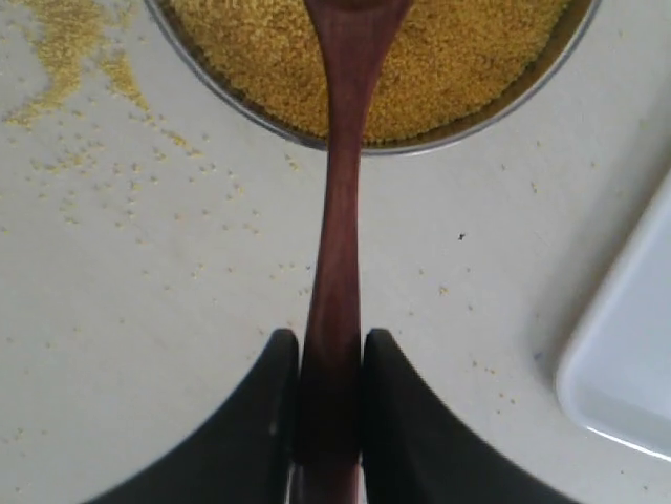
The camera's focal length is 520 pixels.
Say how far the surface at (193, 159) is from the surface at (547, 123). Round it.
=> 16 cm
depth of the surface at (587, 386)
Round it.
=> 27 cm
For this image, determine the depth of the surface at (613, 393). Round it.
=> 27 cm
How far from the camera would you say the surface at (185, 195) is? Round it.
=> 22 cm
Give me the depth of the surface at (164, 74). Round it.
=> 20 cm
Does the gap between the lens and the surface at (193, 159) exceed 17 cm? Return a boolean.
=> true
